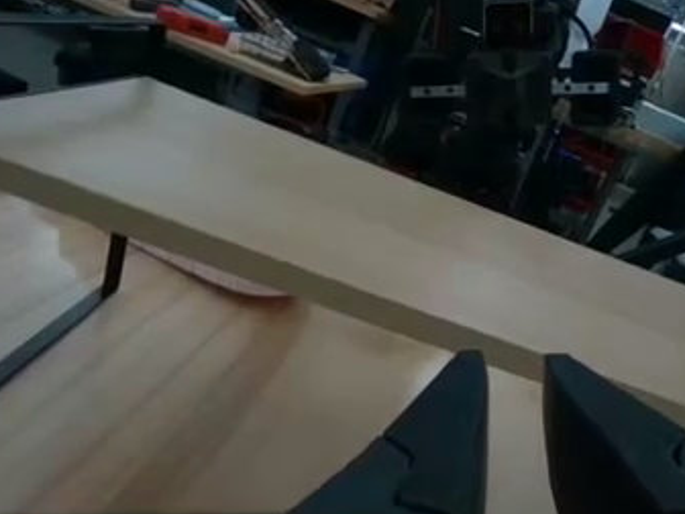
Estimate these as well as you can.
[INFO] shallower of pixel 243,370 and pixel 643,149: pixel 243,370
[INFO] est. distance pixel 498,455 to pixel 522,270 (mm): 168
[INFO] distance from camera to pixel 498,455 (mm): 420
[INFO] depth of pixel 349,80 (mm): 2361
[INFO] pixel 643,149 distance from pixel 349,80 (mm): 1097
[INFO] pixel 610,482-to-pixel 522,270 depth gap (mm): 240
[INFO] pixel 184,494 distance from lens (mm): 323
